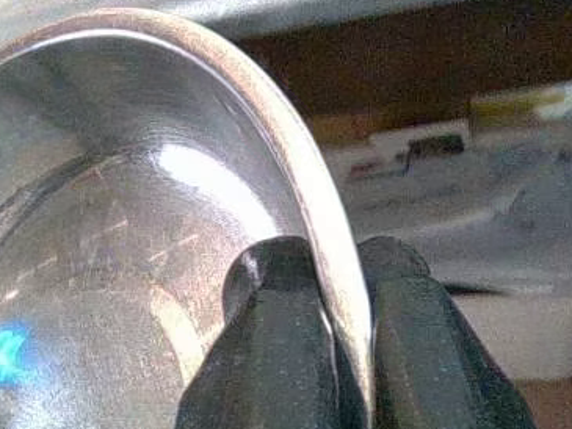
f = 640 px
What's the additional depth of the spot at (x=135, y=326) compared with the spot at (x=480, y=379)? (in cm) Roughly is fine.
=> 7 centimetres
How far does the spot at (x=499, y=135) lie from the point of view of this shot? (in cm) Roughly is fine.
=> 87 centimetres
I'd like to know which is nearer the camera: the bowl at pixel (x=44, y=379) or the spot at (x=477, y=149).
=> the bowl at pixel (x=44, y=379)
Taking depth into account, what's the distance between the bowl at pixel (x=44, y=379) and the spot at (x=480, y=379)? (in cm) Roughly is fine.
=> 11 centimetres
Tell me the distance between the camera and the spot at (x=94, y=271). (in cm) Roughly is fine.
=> 15 centimetres
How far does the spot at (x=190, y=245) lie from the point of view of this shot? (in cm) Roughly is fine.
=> 13 centimetres
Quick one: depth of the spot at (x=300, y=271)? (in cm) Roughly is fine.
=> 8 centimetres
